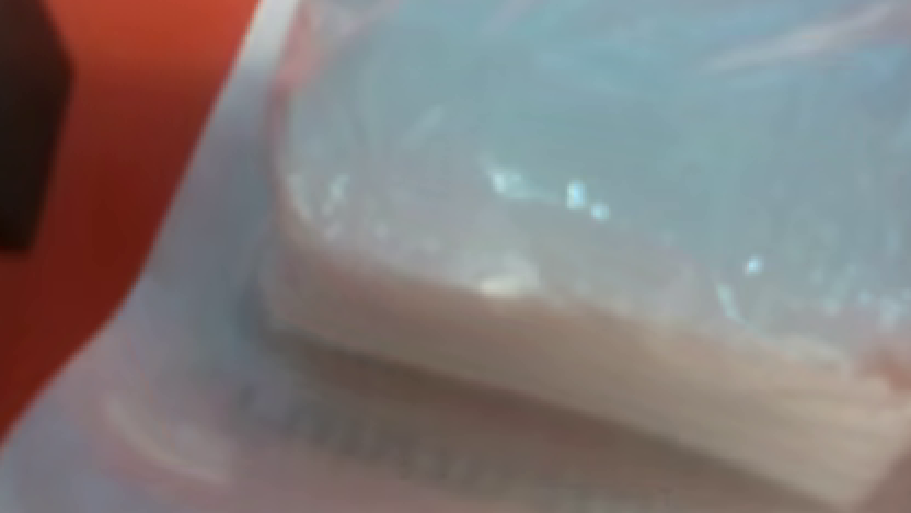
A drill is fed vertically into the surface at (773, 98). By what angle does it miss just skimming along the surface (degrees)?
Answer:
88 degrees.
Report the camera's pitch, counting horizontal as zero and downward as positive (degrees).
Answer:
65 degrees.
